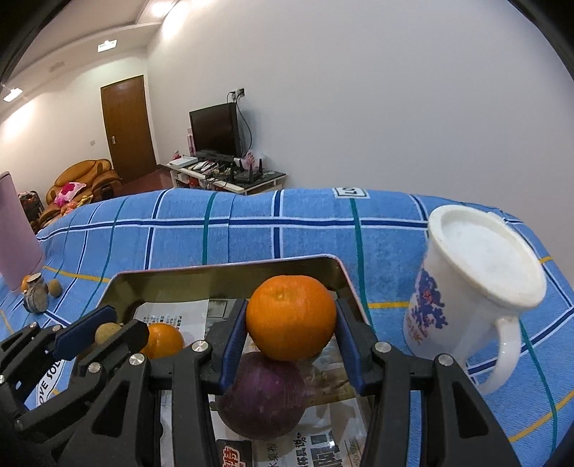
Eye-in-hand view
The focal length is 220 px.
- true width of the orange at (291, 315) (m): 0.044
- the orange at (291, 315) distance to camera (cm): 9.5
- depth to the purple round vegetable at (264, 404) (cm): 8.4
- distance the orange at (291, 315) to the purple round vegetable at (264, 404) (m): 0.047
